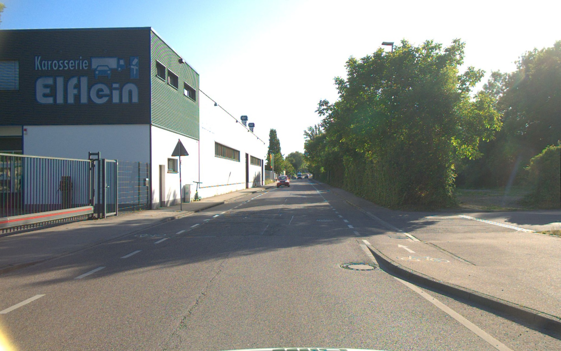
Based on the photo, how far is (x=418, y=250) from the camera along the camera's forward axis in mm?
10109

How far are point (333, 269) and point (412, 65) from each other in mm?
18304

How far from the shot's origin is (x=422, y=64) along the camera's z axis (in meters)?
23.9

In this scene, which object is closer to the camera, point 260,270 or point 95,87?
point 260,270

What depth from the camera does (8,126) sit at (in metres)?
22.6

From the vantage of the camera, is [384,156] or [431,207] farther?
[384,156]

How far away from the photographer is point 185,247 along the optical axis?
10.8 m

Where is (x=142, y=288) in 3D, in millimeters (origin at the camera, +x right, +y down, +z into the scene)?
(-2031, 1567, 6697)

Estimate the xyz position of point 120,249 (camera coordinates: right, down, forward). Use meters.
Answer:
(-3.77, 1.68, 10.80)

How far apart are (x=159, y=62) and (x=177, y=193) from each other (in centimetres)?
712

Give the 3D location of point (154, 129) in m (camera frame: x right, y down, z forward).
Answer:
(-6.28, -1.97, 22.62)

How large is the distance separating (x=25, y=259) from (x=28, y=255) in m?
0.59

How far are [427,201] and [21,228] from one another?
54.5 feet

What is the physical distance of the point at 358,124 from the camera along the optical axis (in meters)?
26.4

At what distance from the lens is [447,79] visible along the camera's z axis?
2174 cm

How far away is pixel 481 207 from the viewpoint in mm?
22013

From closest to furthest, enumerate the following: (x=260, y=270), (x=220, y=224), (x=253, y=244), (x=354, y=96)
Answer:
(x=260, y=270)
(x=253, y=244)
(x=220, y=224)
(x=354, y=96)

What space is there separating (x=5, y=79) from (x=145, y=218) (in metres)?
11.0

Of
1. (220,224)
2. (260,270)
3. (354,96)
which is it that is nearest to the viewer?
(260,270)

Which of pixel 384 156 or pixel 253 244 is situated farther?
pixel 384 156

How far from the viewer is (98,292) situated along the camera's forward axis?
6593mm

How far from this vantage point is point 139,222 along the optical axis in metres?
16.9

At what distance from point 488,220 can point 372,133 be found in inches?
387
